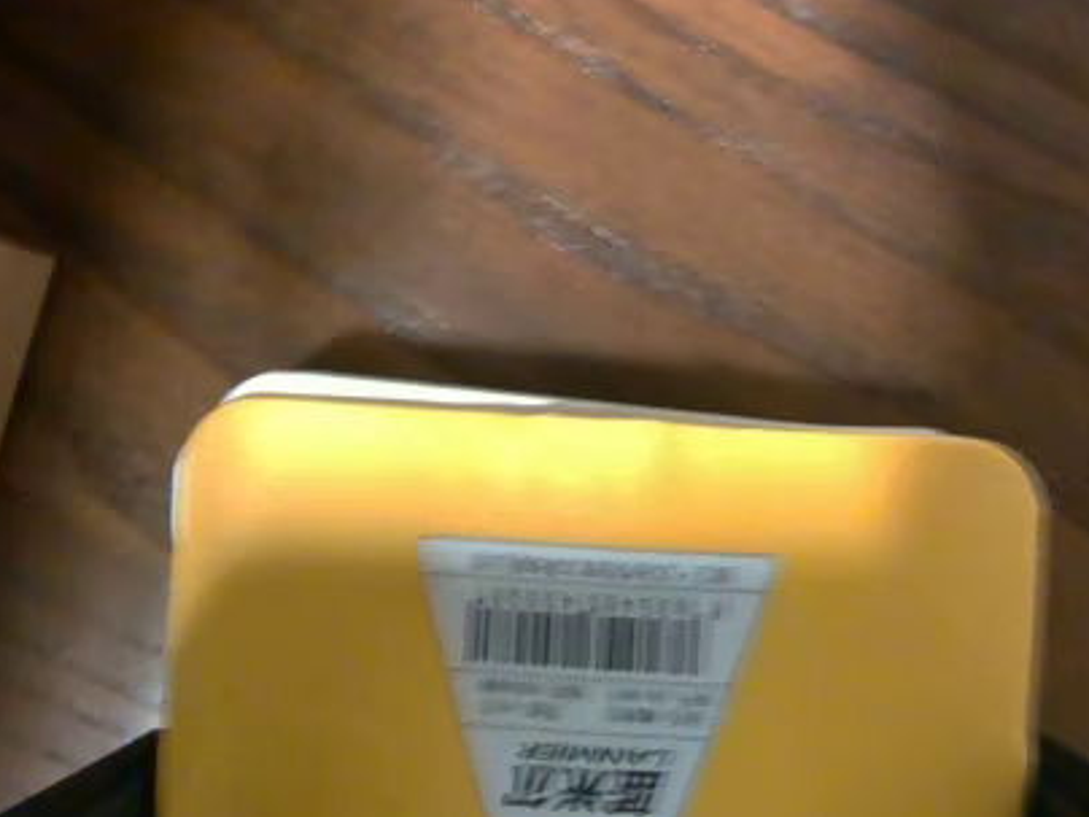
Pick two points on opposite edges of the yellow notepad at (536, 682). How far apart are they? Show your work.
Actual span ≈ 7.8 cm
Endpoints: (171, 664), (1030, 708)
Span in the image = sqrt((1030 - 171)^2 + (708 - 664)^2) = 860 px
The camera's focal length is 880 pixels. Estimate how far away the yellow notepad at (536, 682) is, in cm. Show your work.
Distance from the camera = focal length * actual span / span in the image = 880 * 7.8 / 860 = 8.0 cm
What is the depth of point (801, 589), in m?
0.078
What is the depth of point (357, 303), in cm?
9.6
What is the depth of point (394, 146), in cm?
9.4
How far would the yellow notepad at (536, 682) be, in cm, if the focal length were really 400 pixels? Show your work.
Distance from the camera = focal length * actual span / span in the image = 400 * 7.8 / 860 = 3.6 cm
